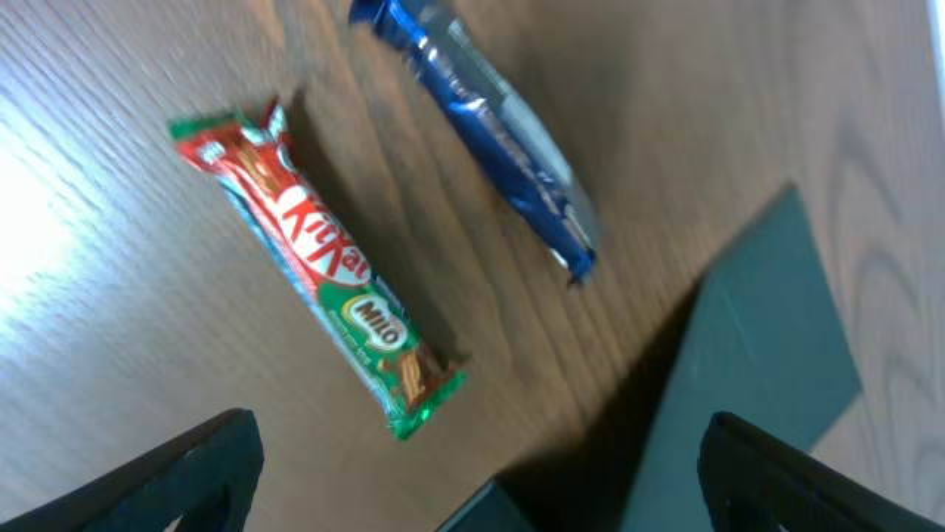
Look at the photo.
Operator: How far do I need to slide sideways to line up with the green packet at (238, 148) in centimeters? A rough figure will do.
Robot: 7 cm to the left
Operator: find the forward offset of the dark-blue glossy plastic snack packet at (418, 27) from the fingertips along the approach axis
(Unit: centimeters) A rough figure will do.
Robot: 10 cm
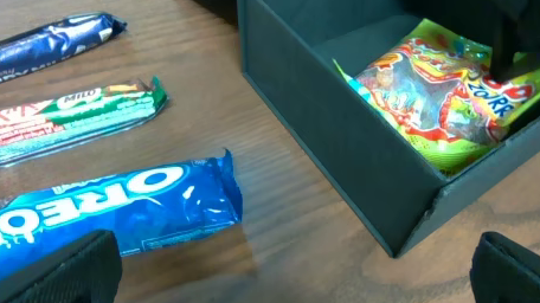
Operator: How far do I need to slide sideways to line up with the green packet at (25, 131) in centimeters? A rough figure will do.
Robot: 17 cm to the left
Operator: find the forward offset of the green packet at (25, 131) from the fingertips along the approach axis
(Unit: centimeters) A rough figure will do.
Robot: 14 cm
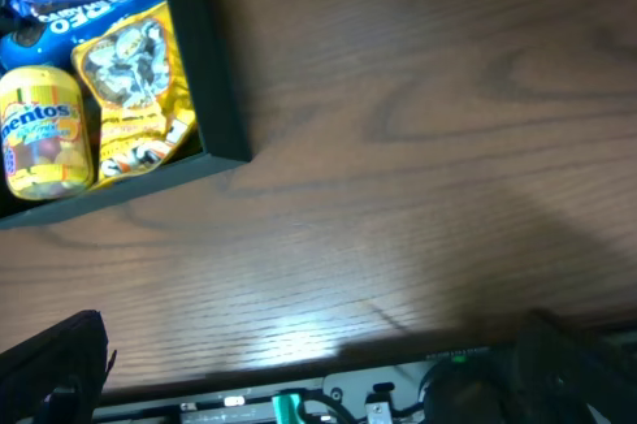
Operator: How far do I need to slide sideways to line up with the yellow snack packet at (125, 61) in centimeters? A rough figure will do.
Robot: 14 cm to the left
Operator: find the forward offset of the yellow snack packet at (125, 61) from the fingertips along the approach axis
(Unit: centimeters) A rough figure will do.
Robot: 26 cm
